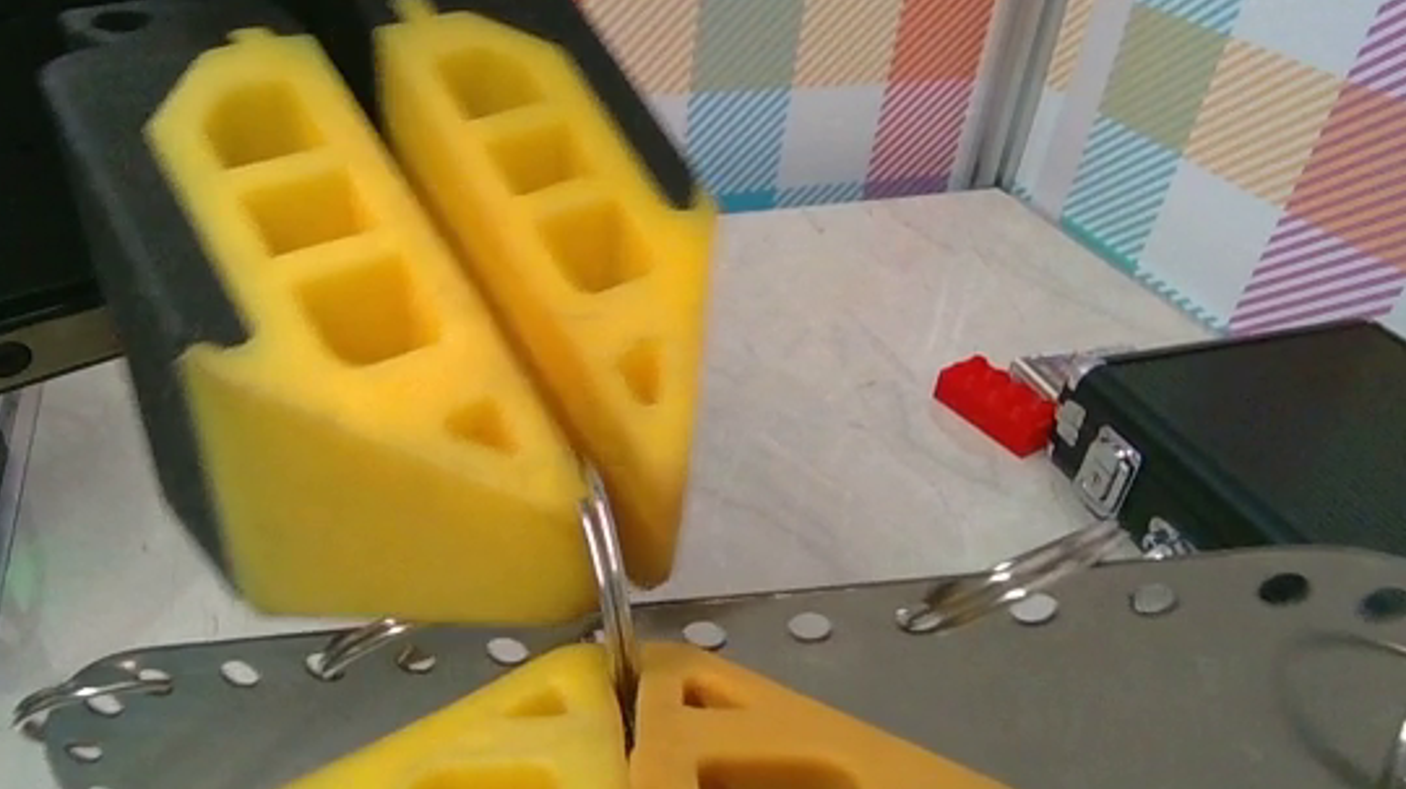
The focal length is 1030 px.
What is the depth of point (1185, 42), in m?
0.71
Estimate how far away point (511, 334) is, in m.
0.10
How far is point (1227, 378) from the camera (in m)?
0.50
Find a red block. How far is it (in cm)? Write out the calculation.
Position in the image: (980, 391)
Edge pixels: (943, 370), (1049, 436)
Size in pixels = √((1049 − 943)² + (436 − 370)²) = 125 px
Actual size ≈ 6.6 cm
Distance = focal length × actual size / size in pixels = 1030 × 6.6 / 125 = 54.4 cm
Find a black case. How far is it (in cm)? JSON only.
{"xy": [1310, 436], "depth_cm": 46.6}
